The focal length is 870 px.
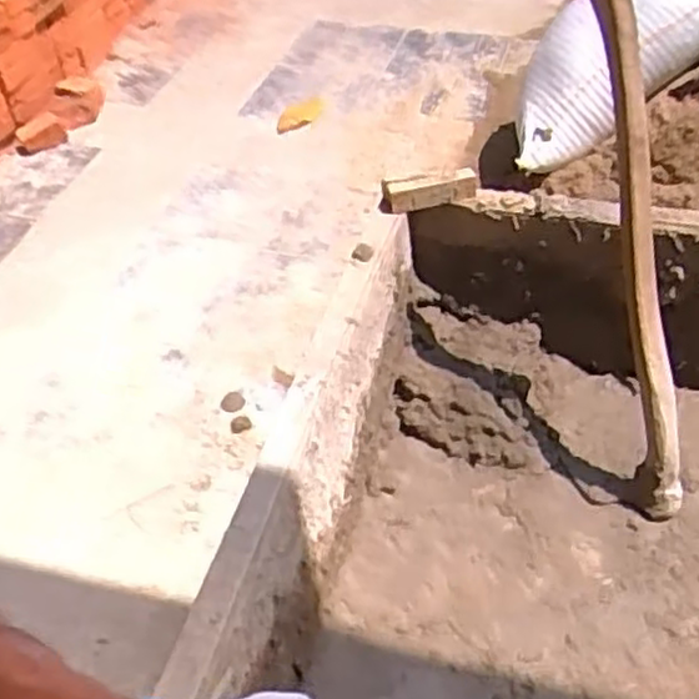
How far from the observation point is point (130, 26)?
7.733ft

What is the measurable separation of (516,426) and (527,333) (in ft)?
0.533

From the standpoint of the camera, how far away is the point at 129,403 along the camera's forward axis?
1.446 meters

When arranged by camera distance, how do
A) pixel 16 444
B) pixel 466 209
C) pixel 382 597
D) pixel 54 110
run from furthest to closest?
pixel 54 110 → pixel 16 444 → pixel 466 209 → pixel 382 597

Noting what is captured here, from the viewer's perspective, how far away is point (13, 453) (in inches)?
53.30

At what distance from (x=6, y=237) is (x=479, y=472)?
108.9 cm

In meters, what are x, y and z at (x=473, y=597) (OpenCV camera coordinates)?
(0.164, 0.327, 1.146)

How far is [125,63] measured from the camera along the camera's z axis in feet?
7.291

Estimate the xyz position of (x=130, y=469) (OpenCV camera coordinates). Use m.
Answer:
(-0.331, 0.182, 1.333)

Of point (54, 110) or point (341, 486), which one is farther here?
point (54, 110)

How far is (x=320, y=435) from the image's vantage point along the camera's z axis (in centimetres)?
100.4

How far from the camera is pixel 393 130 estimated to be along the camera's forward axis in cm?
201.6

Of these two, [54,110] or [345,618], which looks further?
[54,110]

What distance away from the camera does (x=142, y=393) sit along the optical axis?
1475 millimetres

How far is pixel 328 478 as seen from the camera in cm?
105.1

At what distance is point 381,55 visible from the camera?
2.200m

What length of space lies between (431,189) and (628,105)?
34.4 cm

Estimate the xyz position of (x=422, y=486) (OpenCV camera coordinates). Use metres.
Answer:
(0.106, 0.198, 1.262)

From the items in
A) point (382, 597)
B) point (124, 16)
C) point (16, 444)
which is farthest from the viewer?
point (124, 16)

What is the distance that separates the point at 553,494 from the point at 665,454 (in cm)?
17.4

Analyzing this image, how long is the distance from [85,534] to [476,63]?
4.964ft

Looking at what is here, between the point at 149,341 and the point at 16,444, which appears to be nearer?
the point at 16,444

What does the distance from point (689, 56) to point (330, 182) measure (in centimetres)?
72.2
